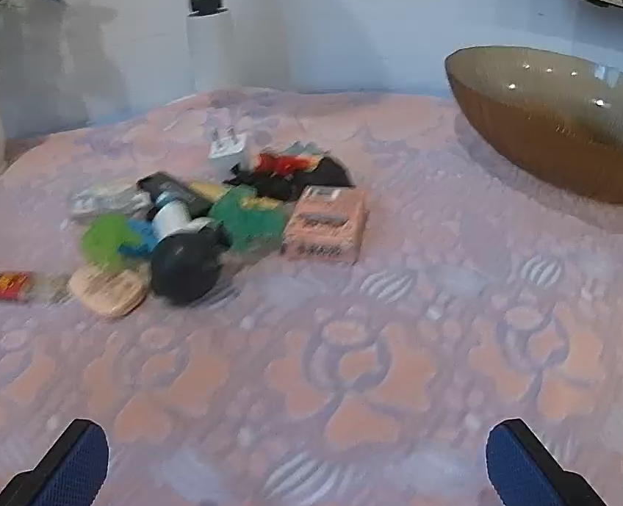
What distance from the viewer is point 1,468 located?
0.519 ft

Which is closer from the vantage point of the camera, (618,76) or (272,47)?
(618,76)

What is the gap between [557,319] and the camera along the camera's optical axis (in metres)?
0.209

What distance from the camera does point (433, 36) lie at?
491 mm

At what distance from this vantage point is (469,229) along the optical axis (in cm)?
27.1

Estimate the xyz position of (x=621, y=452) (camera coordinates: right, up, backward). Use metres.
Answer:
(0.136, -0.082, -0.148)

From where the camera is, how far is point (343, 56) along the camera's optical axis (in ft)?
1.664

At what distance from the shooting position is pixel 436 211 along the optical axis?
28.8 centimetres

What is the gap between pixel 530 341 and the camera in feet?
0.658

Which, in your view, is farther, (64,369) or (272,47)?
(272,47)

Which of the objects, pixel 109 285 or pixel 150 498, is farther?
pixel 109 285

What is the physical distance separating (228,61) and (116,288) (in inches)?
11.28

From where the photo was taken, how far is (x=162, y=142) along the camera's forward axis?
383 mm

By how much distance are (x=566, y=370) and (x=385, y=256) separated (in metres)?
0.119

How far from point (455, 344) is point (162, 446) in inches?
5.51

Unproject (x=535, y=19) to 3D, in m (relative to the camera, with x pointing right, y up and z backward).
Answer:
(0.284, 0.302, -0.469)

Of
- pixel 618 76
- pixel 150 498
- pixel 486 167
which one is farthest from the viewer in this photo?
pixel 618 76

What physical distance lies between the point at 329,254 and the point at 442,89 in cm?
37.7

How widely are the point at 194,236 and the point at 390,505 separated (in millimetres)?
161

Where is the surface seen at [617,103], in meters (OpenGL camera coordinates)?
(0.317, 0.161, -0.373)

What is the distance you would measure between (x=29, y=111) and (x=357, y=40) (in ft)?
1.440

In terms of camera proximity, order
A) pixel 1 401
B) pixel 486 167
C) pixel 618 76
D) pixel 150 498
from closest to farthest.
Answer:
pixel 150 498
pixel 1 401
pixel 486 167
pixel 618 76

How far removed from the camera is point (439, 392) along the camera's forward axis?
184 millimetres
